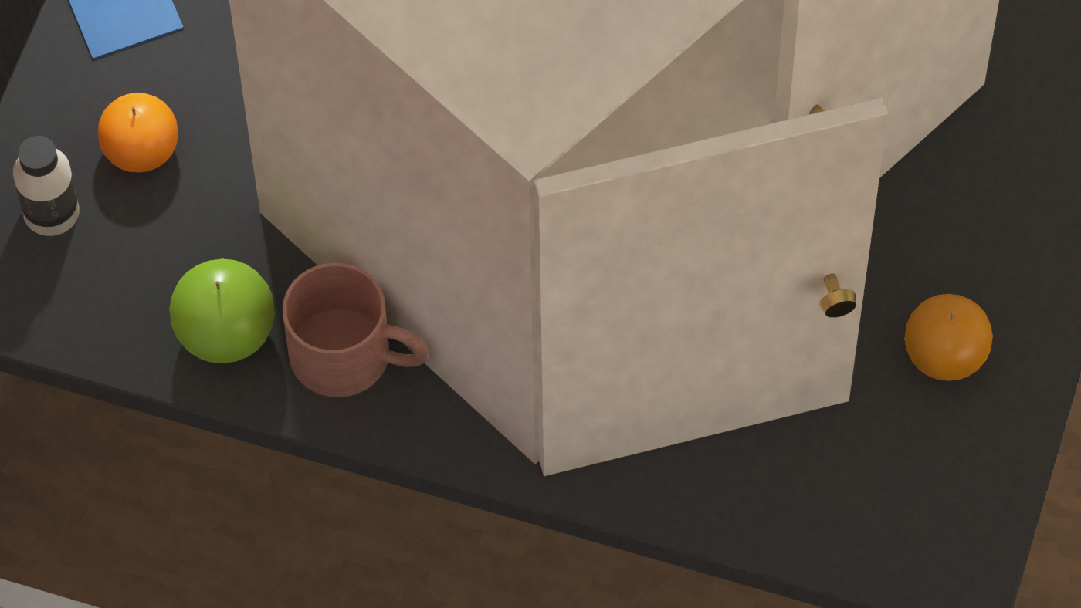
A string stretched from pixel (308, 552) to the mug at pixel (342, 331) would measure 0.63 m.
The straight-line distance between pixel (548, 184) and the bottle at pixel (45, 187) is 0.59 m.
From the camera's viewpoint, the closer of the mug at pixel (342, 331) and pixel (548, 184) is pixel (548, 184).
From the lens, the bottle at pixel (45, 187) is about 3.16 m away.
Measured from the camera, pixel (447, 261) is 2.96 m away.
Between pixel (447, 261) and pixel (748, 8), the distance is 0.31 m.
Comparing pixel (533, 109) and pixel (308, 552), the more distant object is pixel (308, 552).
